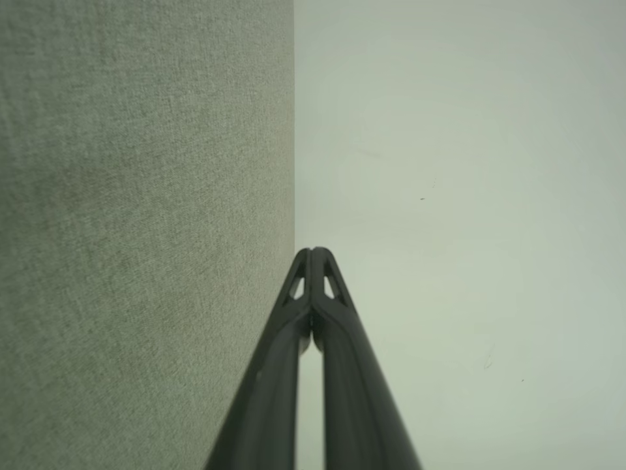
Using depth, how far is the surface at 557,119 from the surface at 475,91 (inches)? 4.5 inches
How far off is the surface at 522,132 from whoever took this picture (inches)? 16.6 inches
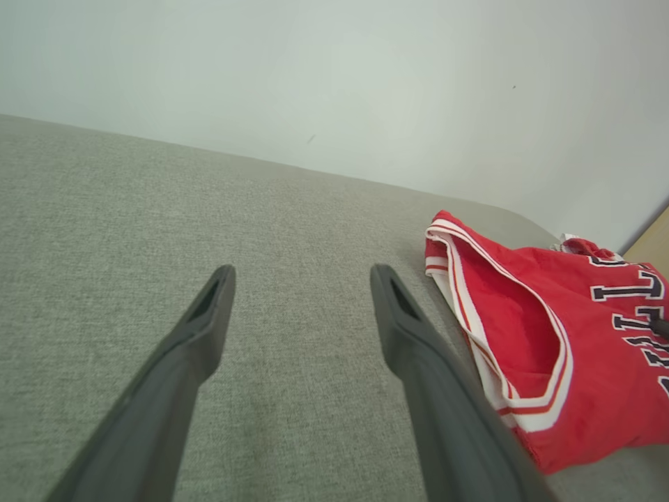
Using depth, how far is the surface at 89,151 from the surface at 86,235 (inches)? 4.9 inches
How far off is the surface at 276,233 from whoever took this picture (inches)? 10.0 inches
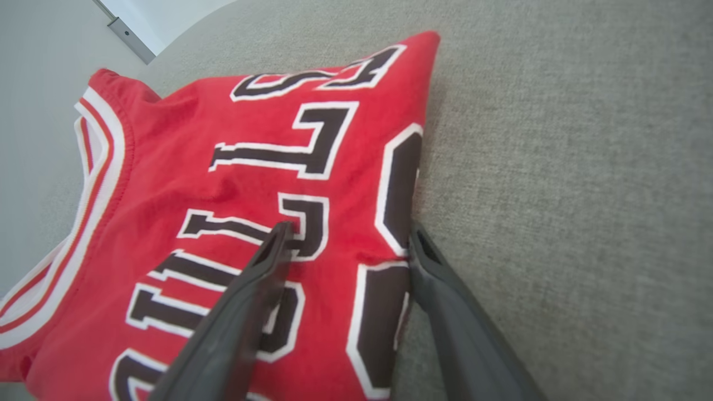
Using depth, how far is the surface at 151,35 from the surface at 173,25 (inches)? 4.1 inches
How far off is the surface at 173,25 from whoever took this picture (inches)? 30.3 inches
